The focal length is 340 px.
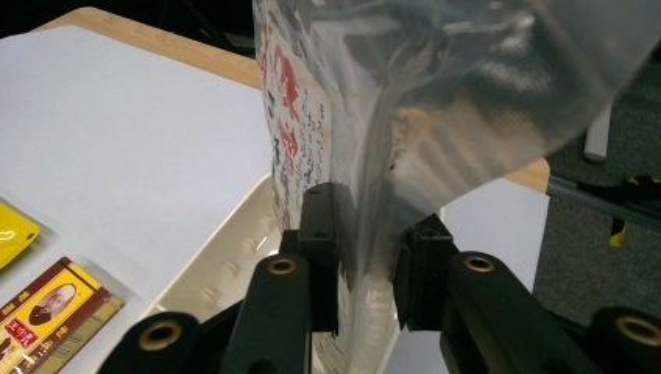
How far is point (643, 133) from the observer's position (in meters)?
1.338

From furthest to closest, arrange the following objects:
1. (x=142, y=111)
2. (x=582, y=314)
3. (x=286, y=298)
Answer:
(x=582, y=314)
(x=142, y=111)
(x=286, y=298)

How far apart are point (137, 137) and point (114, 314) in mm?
202

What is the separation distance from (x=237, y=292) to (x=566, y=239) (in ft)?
3.599

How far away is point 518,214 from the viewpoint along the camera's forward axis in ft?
1.050

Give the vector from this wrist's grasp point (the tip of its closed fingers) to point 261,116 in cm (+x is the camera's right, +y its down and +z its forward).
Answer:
(-9.1, -9.1, 29.0)

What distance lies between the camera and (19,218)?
30.6 cm

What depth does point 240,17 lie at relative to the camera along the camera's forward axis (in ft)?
5.373

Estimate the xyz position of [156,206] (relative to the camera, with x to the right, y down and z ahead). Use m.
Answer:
(-0.168, 0.019, 0.326)

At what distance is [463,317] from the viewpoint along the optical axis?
0.064 meters

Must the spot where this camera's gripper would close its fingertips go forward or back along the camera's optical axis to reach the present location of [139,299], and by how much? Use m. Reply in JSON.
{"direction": "forward", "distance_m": 0.159}

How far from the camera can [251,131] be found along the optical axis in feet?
1.270

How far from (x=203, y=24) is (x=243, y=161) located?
1382mm

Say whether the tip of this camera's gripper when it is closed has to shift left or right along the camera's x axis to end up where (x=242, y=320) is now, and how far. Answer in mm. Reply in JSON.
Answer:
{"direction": "left", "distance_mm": 23}

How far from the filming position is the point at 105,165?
357 millimetres

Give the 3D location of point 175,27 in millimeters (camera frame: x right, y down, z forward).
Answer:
(-679, -702, 1478)

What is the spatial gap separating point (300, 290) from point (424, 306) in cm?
3.3

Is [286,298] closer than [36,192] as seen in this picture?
Yes

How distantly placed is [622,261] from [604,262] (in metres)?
0.057

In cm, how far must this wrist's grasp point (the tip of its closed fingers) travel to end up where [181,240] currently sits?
24.2

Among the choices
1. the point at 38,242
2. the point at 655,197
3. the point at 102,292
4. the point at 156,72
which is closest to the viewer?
the point at 102,292

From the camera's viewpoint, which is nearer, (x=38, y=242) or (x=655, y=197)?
(x=38, y=242)

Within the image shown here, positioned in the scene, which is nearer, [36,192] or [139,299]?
[139,299]

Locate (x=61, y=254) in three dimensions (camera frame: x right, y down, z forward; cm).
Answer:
(-23.6, 6.0, 29.6)

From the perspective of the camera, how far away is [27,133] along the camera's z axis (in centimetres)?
38.7

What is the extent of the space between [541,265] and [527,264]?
0.830 metres

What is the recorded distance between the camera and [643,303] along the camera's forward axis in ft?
2.970
